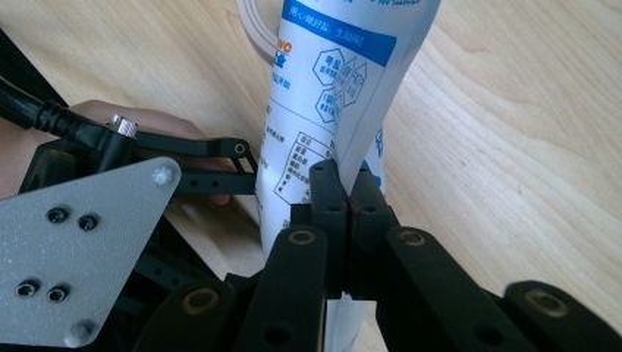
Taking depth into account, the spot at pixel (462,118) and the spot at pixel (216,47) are 0.194 m apart.
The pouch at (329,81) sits 0.104 m from the camera.
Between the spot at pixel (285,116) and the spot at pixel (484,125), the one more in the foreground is the spot at pixel (285,116).
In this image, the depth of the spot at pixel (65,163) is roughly 0.109 m.
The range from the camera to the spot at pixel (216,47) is 0.242 m.
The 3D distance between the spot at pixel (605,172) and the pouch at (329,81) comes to 0.254 m.
